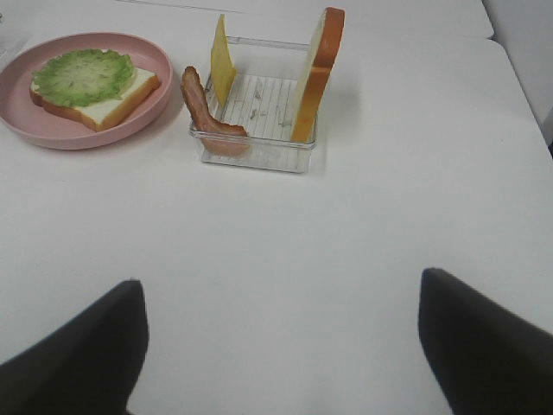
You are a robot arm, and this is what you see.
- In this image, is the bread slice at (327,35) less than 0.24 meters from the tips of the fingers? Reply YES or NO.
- NO
